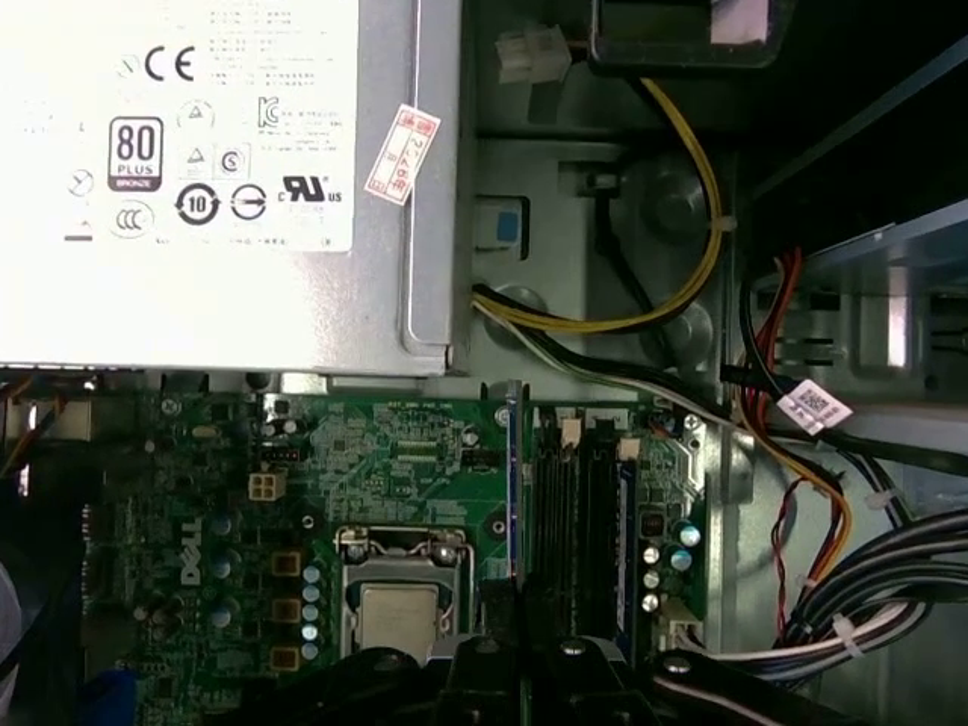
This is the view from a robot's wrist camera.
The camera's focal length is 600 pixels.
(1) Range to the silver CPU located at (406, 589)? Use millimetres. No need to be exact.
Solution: 229 millimetres
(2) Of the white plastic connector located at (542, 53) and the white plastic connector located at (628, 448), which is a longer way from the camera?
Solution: the white plastic connector located at (628, 448)
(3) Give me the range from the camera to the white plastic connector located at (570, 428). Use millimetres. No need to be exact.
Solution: 224 millimetres
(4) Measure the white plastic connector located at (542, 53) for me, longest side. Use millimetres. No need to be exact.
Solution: 21 millimetres
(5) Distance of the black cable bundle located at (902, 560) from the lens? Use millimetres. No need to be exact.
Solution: 170 millimetres
